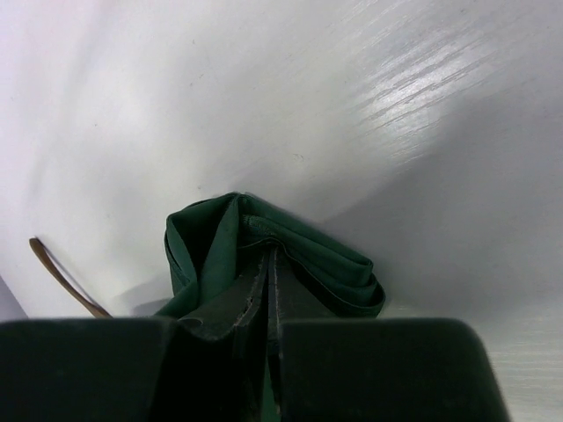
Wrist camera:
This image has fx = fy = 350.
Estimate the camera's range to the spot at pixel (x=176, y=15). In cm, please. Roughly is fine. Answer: Approx. 13 centimeters
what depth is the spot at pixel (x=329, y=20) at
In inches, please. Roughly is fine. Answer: Approx. 4 inches
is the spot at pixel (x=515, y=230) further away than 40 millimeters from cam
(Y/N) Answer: Y
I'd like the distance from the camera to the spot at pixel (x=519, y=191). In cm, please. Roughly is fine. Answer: Approx. 9 centimeters
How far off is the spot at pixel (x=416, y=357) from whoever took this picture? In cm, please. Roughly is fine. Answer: Approx. 3 centimeters
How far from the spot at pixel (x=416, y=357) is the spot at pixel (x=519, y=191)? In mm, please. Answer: Approx. 78 millimeters
